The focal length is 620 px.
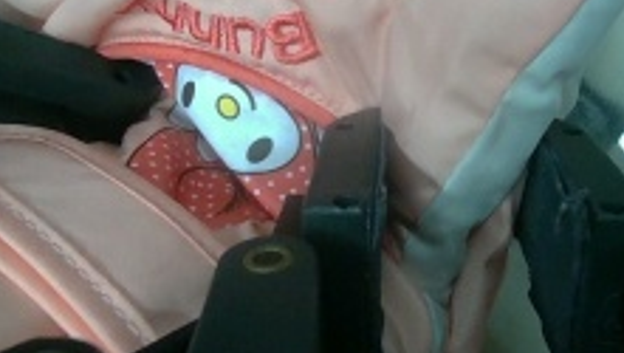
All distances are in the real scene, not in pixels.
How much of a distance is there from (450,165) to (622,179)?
0.023 m

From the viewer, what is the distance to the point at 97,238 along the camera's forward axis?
7.9 centimetres

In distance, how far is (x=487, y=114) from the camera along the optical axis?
81mm

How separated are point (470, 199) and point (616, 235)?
0.072ft

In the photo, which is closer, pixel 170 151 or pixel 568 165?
pixel 568 165

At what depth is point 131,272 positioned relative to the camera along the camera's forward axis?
0.076m

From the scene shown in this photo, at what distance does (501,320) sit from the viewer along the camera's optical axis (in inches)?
6.04

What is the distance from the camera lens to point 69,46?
0.098m

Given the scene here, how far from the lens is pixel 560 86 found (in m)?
0.081

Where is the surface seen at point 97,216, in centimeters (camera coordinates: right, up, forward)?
(-2.7, -0.5, 8.2)

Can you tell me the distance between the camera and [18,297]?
68 mm

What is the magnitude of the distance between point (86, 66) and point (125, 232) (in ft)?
0.101

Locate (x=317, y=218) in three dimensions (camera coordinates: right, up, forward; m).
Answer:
(0.001, -0.005, 0.074)

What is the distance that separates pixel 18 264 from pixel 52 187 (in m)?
0.015

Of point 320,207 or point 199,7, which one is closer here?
point 320,207

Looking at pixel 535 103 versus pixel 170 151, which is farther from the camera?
pixel 170 151

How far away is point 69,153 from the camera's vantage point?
89 mm

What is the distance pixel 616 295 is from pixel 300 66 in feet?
0.184

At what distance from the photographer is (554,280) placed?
82 millimetres

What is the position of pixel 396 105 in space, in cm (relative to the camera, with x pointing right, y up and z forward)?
(1.3, 1.1, 9.0)

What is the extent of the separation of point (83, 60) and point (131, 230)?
31 millimetres
